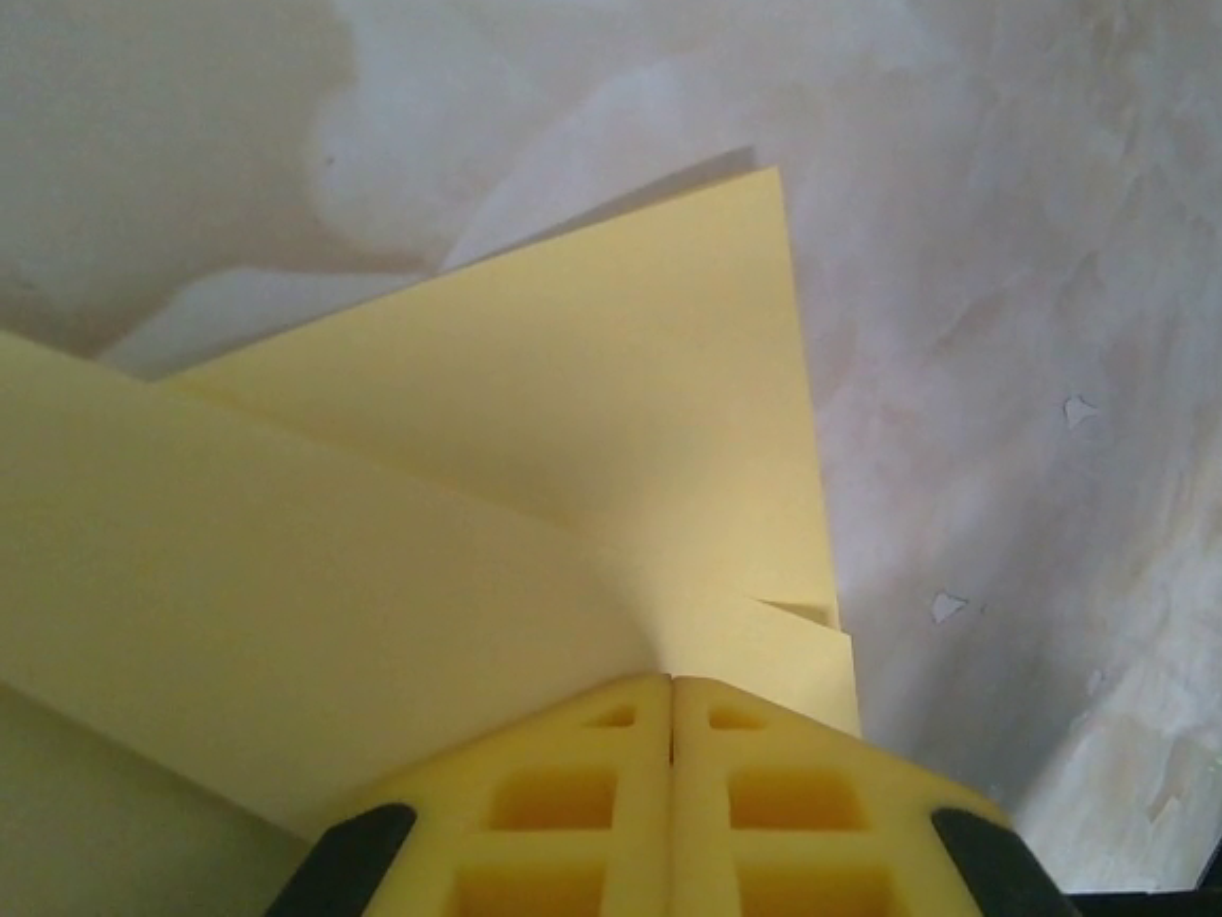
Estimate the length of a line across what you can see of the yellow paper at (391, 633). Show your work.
Physical span ~ 2.8 cm
Endpoints: (332, 801), (443, 486)
Span in pixels = sqrt((443 - 332)**2 + (801 - 486)**2) = 334 px
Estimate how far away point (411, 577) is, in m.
0.070
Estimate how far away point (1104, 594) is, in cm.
18.7
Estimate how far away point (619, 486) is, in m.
0.085
